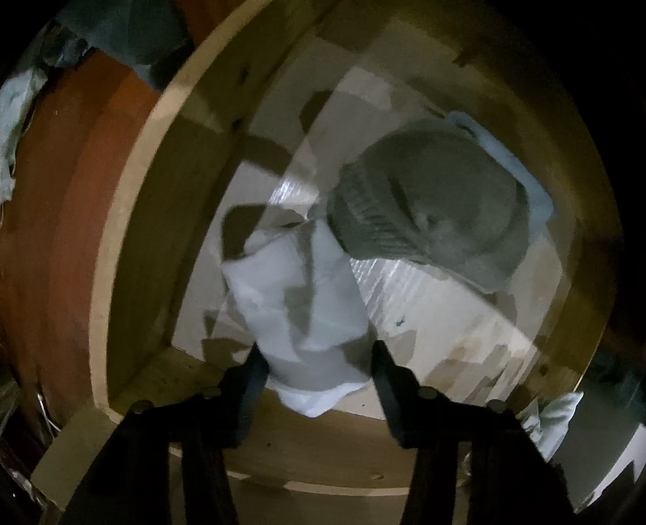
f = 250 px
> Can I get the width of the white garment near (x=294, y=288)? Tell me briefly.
Approximately 0.050 m.
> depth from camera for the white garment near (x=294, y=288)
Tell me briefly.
I'd estimate 0.097 m.
